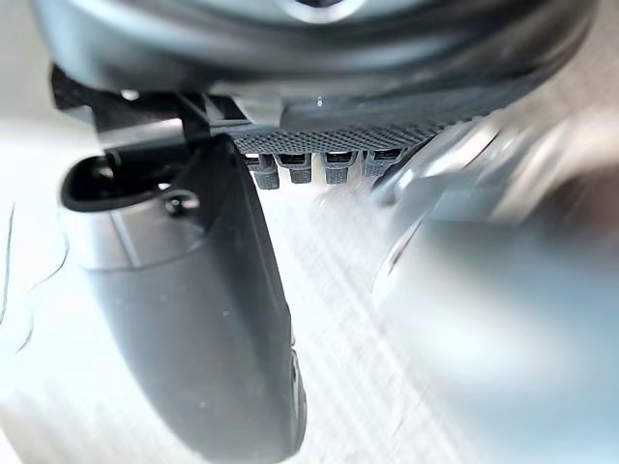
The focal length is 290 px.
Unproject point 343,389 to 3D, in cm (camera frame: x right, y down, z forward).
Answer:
(6.6, 34.5, 65.8)

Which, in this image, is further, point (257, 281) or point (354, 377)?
point (354, 377)

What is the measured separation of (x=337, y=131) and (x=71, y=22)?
56 mm

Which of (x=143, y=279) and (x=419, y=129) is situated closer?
(x=143, y=279)

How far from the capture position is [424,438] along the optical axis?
2.066 ft

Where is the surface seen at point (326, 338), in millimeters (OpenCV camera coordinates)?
(27, 229, 651)

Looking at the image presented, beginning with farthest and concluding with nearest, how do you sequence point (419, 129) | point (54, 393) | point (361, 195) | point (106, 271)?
point (54, 393), point (361, 195), point (419, 129), point (106, 271)

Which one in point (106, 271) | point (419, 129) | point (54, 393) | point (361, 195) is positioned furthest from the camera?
point (54, 393)

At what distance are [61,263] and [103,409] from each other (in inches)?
17.39

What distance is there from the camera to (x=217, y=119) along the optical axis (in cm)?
6.4

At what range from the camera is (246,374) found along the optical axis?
66 mm

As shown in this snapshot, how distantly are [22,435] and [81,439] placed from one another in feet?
0.95

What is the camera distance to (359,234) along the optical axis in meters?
0.60

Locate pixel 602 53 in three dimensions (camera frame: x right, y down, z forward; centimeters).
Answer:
(47.5, -30.1, 46.5)

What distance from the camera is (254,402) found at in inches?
2.76

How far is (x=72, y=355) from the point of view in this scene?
0.85 meters

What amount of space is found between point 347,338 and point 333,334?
0.107 feet

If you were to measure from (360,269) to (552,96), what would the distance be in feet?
1.47

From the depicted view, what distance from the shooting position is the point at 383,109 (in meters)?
0.07

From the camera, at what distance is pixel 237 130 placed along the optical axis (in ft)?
0.24

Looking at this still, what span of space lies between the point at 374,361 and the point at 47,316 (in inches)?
37.07

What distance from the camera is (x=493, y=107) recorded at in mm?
65

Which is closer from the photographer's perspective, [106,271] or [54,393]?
[106,271]
